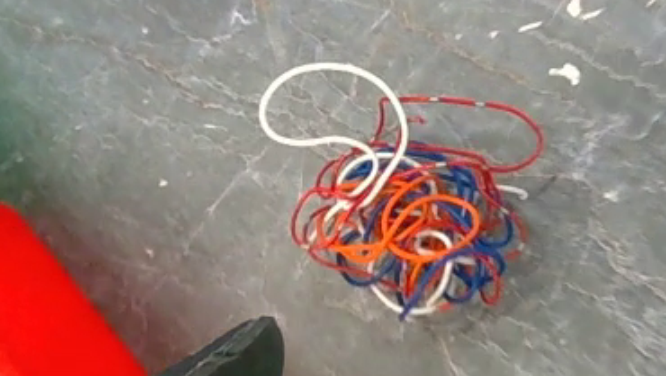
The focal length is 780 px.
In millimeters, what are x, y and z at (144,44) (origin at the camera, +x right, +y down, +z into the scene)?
(-70, -55, 328)

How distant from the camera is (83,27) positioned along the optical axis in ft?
1.114

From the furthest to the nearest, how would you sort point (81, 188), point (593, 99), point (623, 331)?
point (81, 188)
point (593, 99)
point (623, 331)

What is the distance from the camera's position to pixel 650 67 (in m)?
0.254

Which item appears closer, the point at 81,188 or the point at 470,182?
the point at 470,182

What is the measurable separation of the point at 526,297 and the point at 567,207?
0.110 ft

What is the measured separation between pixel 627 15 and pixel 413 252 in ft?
0.372

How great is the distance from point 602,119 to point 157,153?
0.547 ft

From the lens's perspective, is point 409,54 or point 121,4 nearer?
point 409,54

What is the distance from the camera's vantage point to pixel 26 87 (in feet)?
1.123

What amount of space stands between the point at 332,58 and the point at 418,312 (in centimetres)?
10.4

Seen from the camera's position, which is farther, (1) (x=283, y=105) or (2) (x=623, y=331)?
(1) (x=283, y=105)

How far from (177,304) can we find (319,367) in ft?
0.196

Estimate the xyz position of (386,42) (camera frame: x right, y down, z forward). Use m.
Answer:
(0.021, -0.053, 0.291)

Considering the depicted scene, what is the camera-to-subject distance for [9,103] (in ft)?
1.126

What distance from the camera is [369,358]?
267 mm

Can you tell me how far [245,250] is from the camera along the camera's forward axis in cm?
29.3

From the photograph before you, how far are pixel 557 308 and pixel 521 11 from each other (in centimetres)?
10.7

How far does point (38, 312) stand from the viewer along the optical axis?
10.55 inches

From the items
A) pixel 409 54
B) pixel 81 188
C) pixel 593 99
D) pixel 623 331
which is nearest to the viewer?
pixel 623 331

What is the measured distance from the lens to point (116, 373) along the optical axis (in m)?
0.274

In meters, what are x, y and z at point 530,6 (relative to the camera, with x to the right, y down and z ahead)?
(0.071, -0.065, 0.275)

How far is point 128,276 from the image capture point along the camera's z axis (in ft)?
1.007
